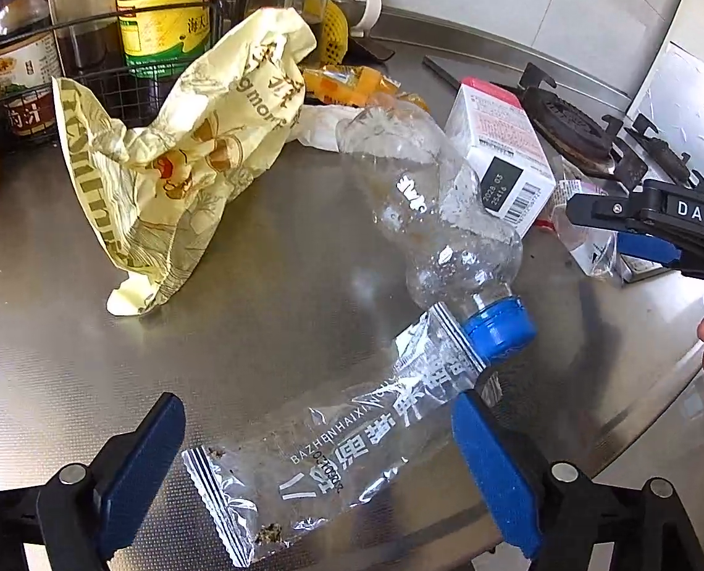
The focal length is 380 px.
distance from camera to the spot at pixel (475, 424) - 98mm.
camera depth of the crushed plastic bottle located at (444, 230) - 159mm.
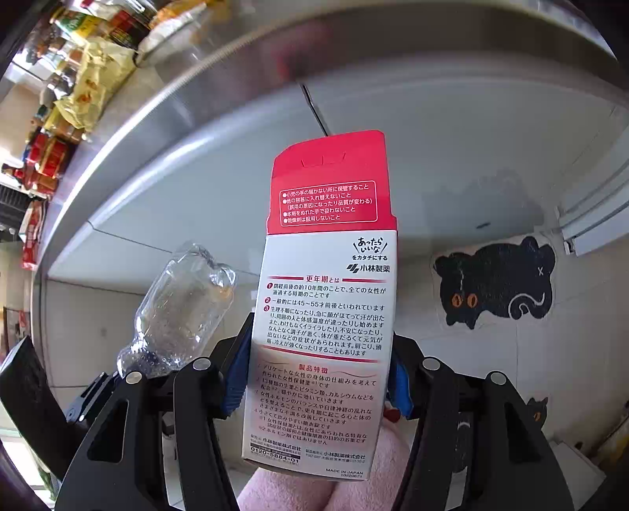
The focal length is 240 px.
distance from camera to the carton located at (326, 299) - 89mm.
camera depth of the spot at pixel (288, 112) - 157mm.
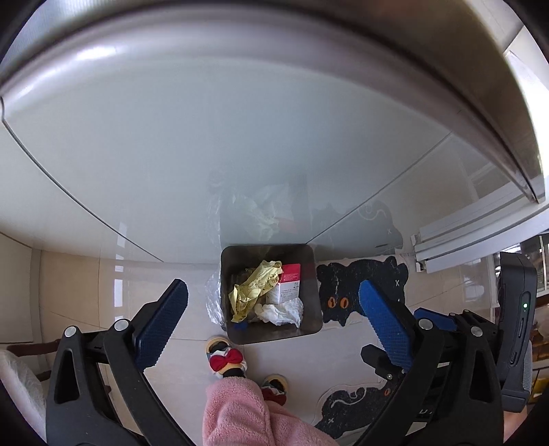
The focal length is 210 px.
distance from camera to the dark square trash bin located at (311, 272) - 447mm.
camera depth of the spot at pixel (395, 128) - 125mm.
